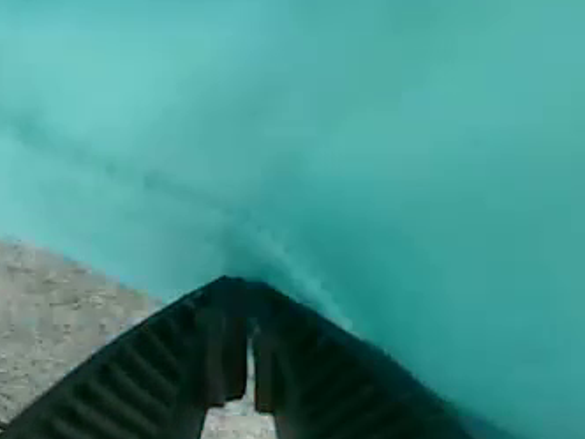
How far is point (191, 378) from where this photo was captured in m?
0.112

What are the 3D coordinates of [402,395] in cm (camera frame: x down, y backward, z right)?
(2.3, -10.5, 1.4)

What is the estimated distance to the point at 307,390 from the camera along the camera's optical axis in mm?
107

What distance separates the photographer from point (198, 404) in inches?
4.54

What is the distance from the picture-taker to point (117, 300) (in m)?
0.201

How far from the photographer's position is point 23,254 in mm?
198

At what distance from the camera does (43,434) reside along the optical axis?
0.095 metres

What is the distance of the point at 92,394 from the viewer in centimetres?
10.2

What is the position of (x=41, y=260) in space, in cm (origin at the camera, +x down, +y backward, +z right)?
(1.0, -19.8, -6.2)

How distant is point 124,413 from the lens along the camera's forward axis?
0.325 feet

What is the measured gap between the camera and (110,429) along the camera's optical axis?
0.097 m
